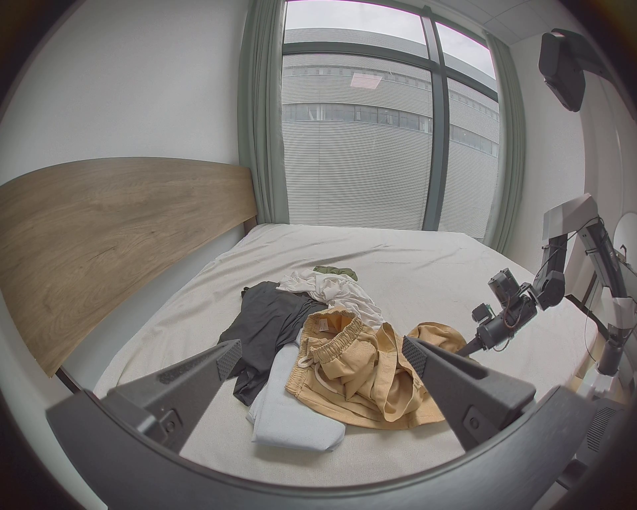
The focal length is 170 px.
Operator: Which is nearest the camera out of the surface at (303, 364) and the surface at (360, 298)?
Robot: surface at (303, 364)
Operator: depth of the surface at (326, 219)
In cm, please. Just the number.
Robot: 154.5
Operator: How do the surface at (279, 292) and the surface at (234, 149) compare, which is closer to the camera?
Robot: surface at (279, 292)
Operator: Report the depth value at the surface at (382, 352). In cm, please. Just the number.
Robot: 29.7
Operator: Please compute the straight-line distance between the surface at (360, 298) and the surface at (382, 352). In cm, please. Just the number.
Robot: 18.9
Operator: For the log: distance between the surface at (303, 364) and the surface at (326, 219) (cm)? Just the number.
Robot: 135.5
